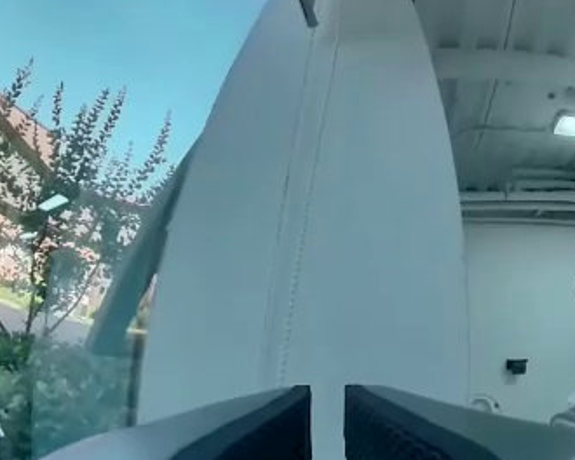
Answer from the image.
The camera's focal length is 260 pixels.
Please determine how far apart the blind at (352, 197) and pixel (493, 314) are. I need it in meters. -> Somewhere around 2.56 meters.
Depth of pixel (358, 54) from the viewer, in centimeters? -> 37 centimeters.
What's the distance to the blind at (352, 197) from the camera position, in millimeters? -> Looks like 274 millimeters.
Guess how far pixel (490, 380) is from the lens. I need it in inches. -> Estimated at 65 inches.
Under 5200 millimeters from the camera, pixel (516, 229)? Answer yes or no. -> Yes
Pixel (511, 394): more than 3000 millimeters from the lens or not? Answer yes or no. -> No
